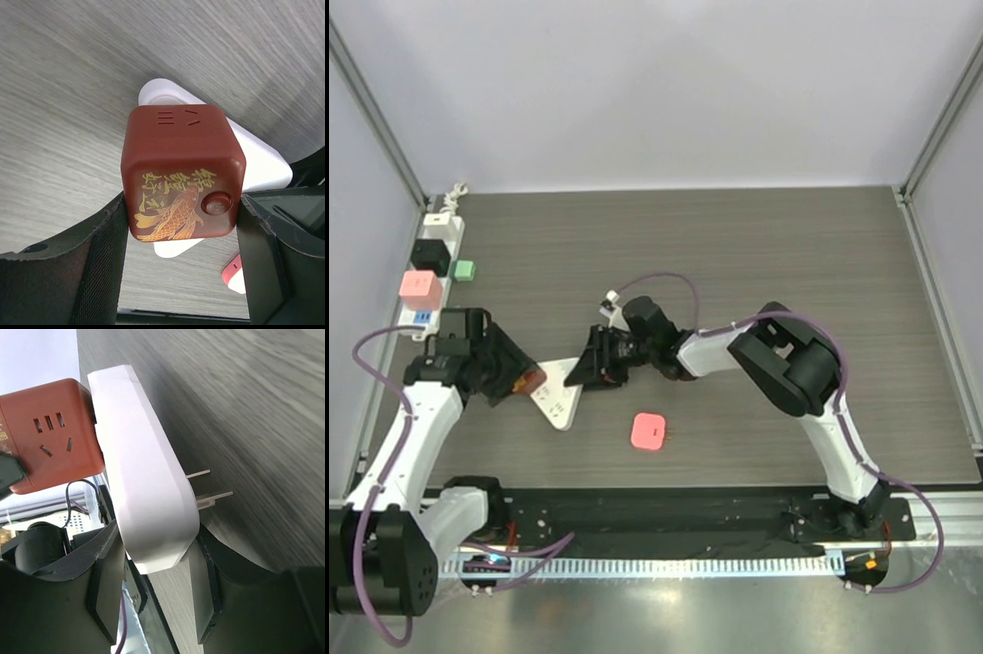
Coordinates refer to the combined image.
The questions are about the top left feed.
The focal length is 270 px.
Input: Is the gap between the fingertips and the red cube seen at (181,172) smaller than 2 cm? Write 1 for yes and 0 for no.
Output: 0
